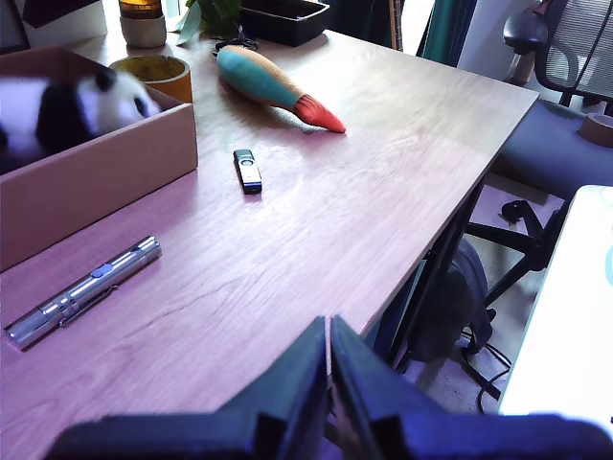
Query: Range to the flashlight at pixel (83, 291)?
a: 28.8 centimeters b: 42.0 centimeters
Result: a
Query: Range to point (272, 292)?
a: 44.9 centimeters b: 32.0 centimeters c: 62.9 centimeters
Result: b
Query: Range to the desk at pixel (326, 212)?
a: 59.1 centimeters b: 40.0 centimeters c: 87.4 centimeters d: 129.3 centimeters
Result: b
Query: Range to the panda at pixel (78, 110)?
a: 36.5 centimeters b: 54.9 centimeters
Result: a
Query: Range to point (194, 354)?
a: 27.6 centimeters b: 39.7 centimeters
Result: a
